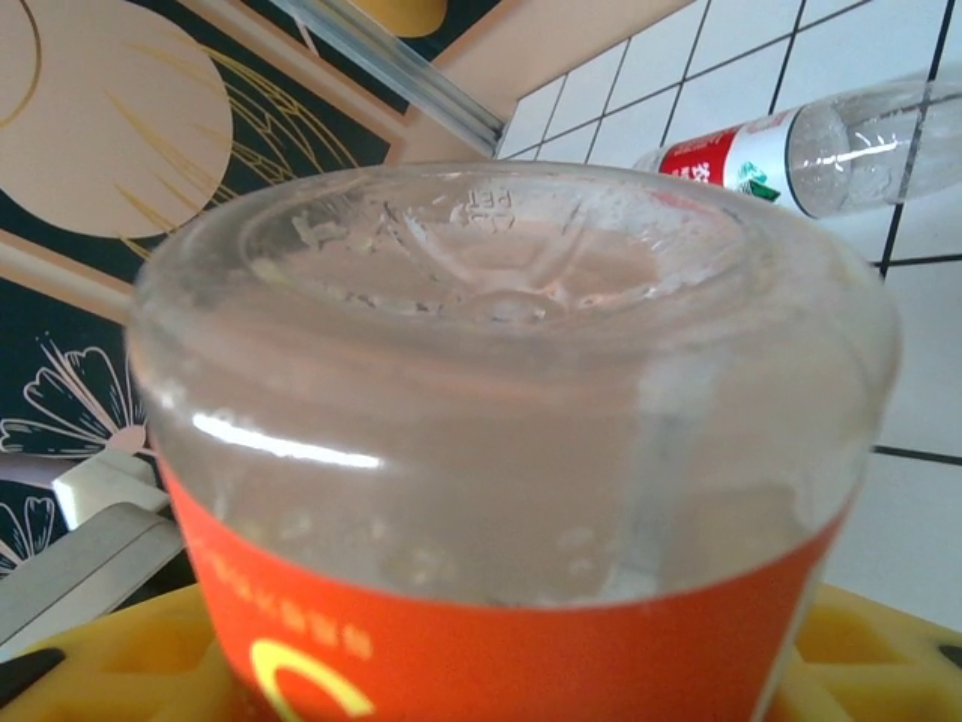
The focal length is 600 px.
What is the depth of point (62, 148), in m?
0.598
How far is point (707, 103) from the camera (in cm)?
47.6
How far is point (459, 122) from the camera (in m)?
0.825
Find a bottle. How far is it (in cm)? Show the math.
Position in the image: (877, 146)
Edges: (793, 108), (818, 217)
Size in pixels = sqrt((818 - 793)^2 + (217 - 108)^2) = 112 px
Physical size: about 6.0 cm
Distance = focal length * physical size / size in pixels = 600 * 6.0 / 112 = 32.1 cm
